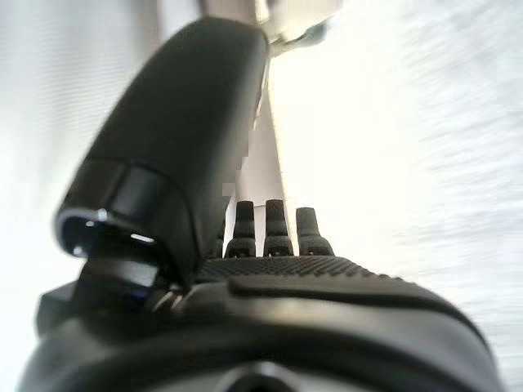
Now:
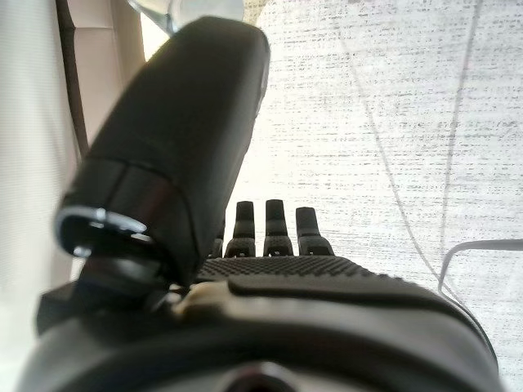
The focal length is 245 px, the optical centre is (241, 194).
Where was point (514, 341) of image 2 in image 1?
out of view
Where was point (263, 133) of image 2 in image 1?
[400, 118]
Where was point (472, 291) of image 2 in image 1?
out of view
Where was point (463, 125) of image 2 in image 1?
out of view
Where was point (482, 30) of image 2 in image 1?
out of view
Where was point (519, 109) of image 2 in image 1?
out of view
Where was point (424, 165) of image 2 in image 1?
out of view
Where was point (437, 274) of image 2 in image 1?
out of view
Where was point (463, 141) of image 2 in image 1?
out of view
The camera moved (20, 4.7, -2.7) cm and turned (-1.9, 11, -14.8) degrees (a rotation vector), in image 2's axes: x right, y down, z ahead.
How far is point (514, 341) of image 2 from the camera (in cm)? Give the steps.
Same point in image 1: out of view, so can't triangulate
Depth by eye ≈ 62.2 cm
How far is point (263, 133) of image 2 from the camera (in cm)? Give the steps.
Same point in image 1: (400, 118)
Lens distortion: small
Without the rotation = (400, 118) rotated by (1.9, -11, 14.8) degrees = (354, 151)
Parallax in x = 354 - 263 = 91 px
Pixels from centre = 354 - 241 = 113 px
Depth = (focal length × move right - pixels from centre × move ahead) / parallax = (245 × 20 - 113 × (-2.7)) / 91 = (4900 - (-305.1)) / 91 = 5205.1 / 91 = 57.2 cm
